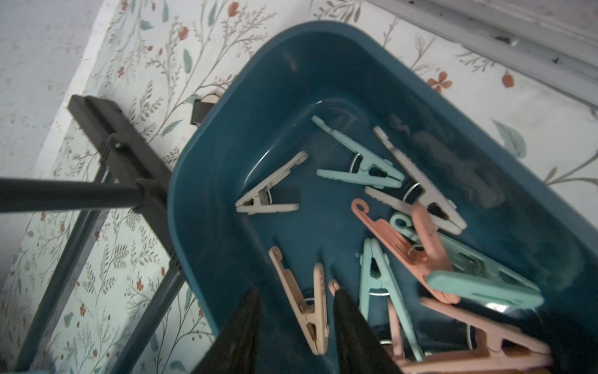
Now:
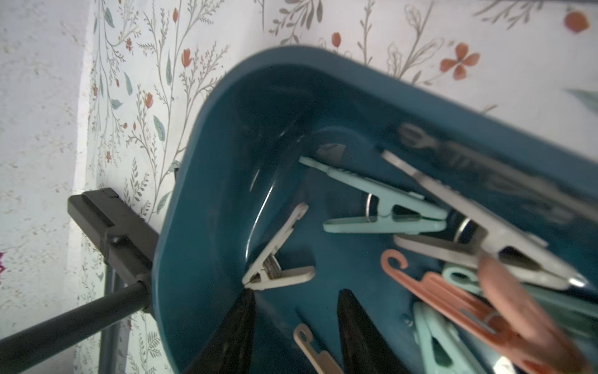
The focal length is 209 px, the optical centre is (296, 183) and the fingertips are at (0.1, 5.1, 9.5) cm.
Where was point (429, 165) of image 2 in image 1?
[402, 143]
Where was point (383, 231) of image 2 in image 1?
[359, 182]
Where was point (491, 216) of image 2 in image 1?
[429, 182]
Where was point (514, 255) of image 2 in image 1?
[436, 209]
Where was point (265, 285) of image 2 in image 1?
[256, 209]
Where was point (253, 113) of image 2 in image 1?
[294, 69]
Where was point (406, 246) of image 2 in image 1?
[372, 194]
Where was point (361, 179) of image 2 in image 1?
[354, 142]
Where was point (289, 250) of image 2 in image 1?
[281, 188]
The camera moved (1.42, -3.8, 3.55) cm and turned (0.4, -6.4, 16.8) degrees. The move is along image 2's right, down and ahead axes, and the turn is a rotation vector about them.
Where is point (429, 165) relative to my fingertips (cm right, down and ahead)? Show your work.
Same point in image 1: (402, 143)
Lens distortion: small
With the camera's turn undone = (402, 143) rotated by (-0.4, 6.4, -16.8) degrees = (415, 108)
Parallax in y = 108 - 165 = -57 px
Pixels from centre = 108 - 183 = -75 px
Depth = (focal length * move down - pixels from centre * move ahead) / parallax = (209 * (-3.8) - (-75) * 3.55) / (-57) = (-794.2 - (-266.25)) / (-57) = -527.95 / (-57) = 9.3 cm
Right of the camera = (x - centre x) * depth / focal length = (429 - 296) * 9.3 / 209 = 5.9 cm
Down from the camera = (y - centre y) * depth / focal length = (165 - 183) * 9.3 / 209 = -0.8 cm
Offset = (right, down, depth) - fingertips = (5.9, -0.8, 9.3) - (0.1, 5.1, 9.5) = (5.8, -5.9, -0.2) cm
Is that point where the fingertips would close? no
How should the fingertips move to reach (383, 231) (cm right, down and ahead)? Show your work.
Same point in image 1: (359, 182)
Lens distortion: small
With the camera's turn undone = (359, 182) rotated by (-0.4, 6.4, -16.8) degrees = (382, 161)
Parallax in y = 161 - 231 = -70 px
Pixels from centre = 161 - 183 = -22 px
Depth = (focal length * move down - pixels from centre * move ahead) / parallax = (209 * (-3.8) - (-22) * 3.55) / (-70) = (-794.2 - (-78.1)) / (-70) = -716.1 / (-70) = 10.2 cm
Right of the camera: about 4.3 cm
Down from the camera: about 2.2 cm
Offset = (right, down, depth) - fingertips = (4.3, 2.2, 10.2) - (0.1, 5.1, 9.5) = (4.2, -2.9, 0.7) cm
Is that point where the fingertips would close? no
